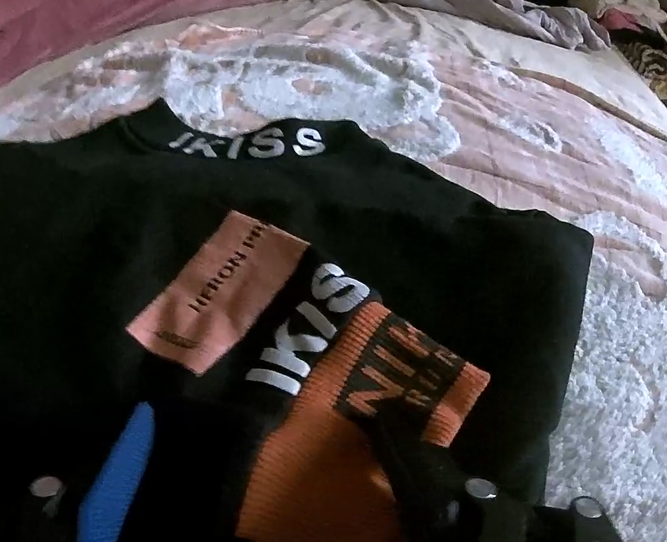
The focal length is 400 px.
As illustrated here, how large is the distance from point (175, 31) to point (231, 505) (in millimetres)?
678

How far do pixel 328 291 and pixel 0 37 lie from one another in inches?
35.14

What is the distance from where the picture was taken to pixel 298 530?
0.290 ft

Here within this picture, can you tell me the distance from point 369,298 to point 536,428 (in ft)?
0.239

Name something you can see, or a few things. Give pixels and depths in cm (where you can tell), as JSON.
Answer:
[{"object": "orange cuff", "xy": [333, 464], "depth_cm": 10.1}, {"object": "bed", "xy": [656, 242]}]

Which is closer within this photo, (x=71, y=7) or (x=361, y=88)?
(x=361, y=88)

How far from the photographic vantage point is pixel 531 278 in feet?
0.482

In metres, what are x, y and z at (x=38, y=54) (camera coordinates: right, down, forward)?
(-0.542, -0.448, 0.536)

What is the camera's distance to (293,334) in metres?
0.131

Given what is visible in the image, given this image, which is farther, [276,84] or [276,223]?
[276,84]

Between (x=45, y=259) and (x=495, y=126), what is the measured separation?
318 mm

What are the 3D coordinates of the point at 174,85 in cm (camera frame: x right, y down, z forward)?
(-14.0, -17.8, 32.5)

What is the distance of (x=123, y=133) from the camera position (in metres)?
0.224

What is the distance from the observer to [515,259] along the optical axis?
0.504 ft

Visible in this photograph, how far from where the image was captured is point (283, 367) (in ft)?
0.402

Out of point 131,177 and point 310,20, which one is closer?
point 131,177

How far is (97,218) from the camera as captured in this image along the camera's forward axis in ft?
0.546

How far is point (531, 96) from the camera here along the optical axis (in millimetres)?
364
